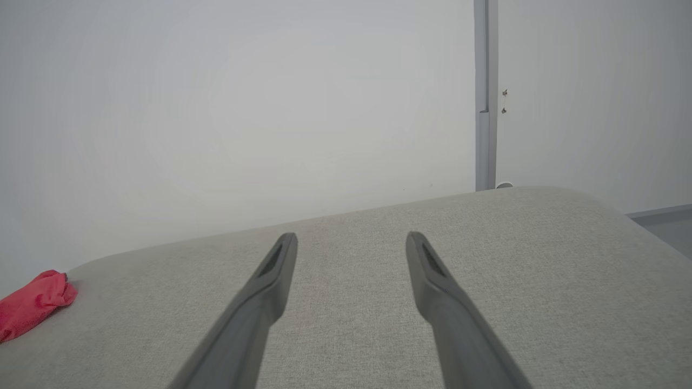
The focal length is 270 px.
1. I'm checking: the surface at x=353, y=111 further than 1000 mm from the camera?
No
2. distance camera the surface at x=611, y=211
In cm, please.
35.7 cm
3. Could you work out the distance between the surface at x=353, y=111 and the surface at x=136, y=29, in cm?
46.4 cm
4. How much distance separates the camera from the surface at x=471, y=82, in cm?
54.1 cm
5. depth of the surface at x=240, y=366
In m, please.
0.067 m
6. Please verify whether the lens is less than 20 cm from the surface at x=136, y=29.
No
